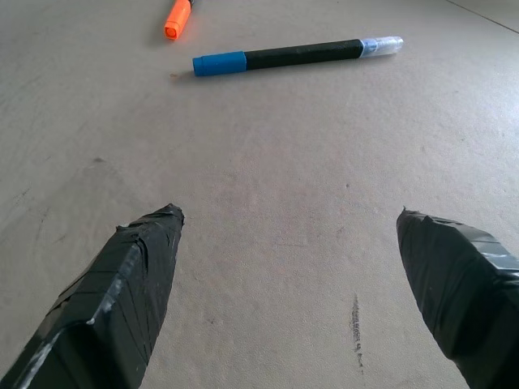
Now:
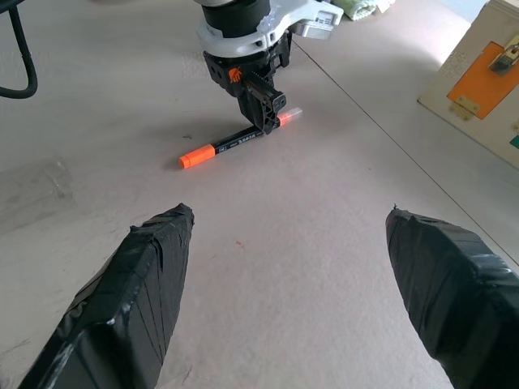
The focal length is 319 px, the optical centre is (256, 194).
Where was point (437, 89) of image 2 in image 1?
out of view
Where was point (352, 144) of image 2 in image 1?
out of view
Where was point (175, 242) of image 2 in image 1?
on the gripper
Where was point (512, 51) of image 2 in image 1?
out of view
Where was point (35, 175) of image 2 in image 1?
out of view
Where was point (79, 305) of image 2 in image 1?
on the gripper
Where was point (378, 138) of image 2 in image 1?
out of view
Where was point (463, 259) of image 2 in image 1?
on the gripper
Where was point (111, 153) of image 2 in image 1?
out of view
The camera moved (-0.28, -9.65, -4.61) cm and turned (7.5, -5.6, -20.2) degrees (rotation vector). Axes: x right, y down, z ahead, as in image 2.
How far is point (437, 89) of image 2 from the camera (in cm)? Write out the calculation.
Same point in image 1: out of view, so can't triangulate
Depth by eye ≈ 34.9 cm
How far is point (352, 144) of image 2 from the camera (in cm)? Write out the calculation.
Same point in image 1: out of view, so can't triangulate
Depth by eye ≈ 31.9 cm
